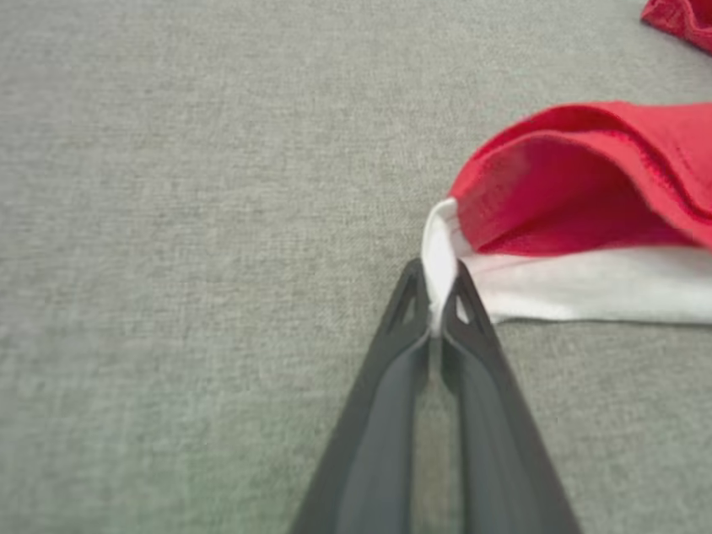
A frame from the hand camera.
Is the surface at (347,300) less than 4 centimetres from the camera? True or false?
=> False.
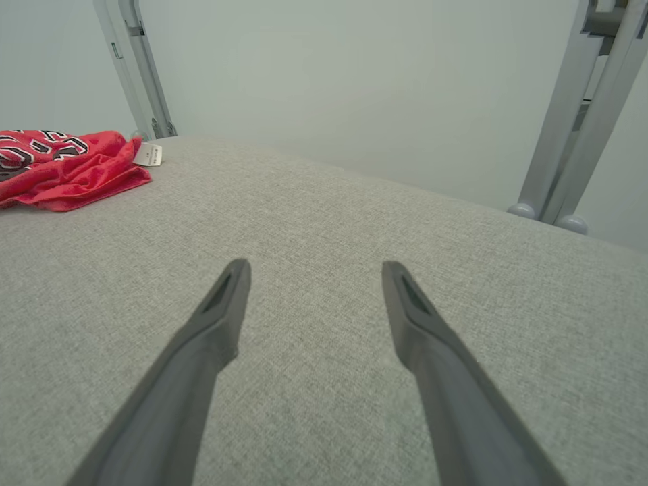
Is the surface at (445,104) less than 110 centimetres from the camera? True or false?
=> True.
